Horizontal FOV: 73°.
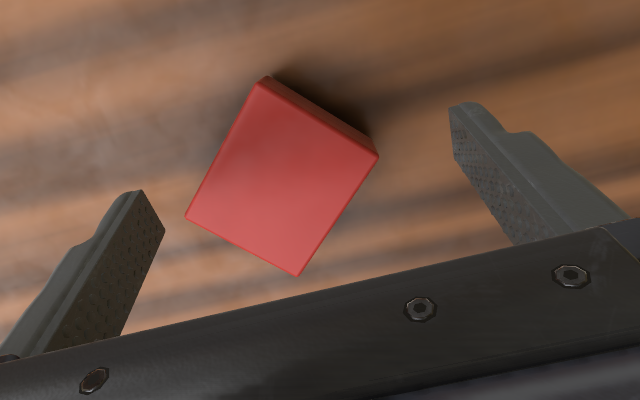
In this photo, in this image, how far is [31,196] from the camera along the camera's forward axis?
0.733ft

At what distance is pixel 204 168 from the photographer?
0.713ft

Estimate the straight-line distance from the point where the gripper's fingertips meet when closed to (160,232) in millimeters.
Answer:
56

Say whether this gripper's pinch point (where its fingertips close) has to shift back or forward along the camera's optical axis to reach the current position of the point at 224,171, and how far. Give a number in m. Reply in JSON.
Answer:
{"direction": "forward", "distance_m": 0.029}

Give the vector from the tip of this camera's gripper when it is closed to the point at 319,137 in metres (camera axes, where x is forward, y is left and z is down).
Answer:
(0.023, -0.008, -0.016)

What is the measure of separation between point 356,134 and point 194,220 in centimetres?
8.2

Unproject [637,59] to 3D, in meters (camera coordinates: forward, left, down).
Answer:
(0.197, -0.145, -0.064)

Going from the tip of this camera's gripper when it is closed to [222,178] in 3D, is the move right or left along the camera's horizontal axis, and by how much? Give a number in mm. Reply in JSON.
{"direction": "left", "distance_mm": 34}

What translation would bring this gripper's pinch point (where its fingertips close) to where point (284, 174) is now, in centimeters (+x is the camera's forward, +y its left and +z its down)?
(2.9, 0.7, -0.1)

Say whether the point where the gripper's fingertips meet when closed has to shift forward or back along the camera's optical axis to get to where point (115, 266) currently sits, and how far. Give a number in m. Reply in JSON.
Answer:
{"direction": "back", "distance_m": 0.027}

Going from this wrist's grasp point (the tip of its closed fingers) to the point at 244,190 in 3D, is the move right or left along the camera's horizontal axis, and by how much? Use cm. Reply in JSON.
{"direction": "left", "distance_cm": 2.5}

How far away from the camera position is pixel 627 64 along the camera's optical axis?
0.649 ft

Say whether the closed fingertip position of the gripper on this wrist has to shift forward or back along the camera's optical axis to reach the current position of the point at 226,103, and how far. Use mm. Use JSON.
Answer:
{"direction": "forward", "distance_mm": 50}

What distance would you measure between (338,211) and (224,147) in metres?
0.056

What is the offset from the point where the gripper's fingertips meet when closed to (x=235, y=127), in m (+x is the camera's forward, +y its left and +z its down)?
(0.022, 0.027, -0.020)

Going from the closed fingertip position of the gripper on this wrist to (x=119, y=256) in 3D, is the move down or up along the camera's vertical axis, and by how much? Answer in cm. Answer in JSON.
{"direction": "down", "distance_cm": 2.7}

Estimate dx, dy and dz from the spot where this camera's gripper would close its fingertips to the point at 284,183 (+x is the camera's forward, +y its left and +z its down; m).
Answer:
(0.030, 0.007, 0.003)

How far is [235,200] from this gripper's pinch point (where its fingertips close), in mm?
45

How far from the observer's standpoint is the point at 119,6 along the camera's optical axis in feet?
0.626

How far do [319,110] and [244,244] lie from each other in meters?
0.070
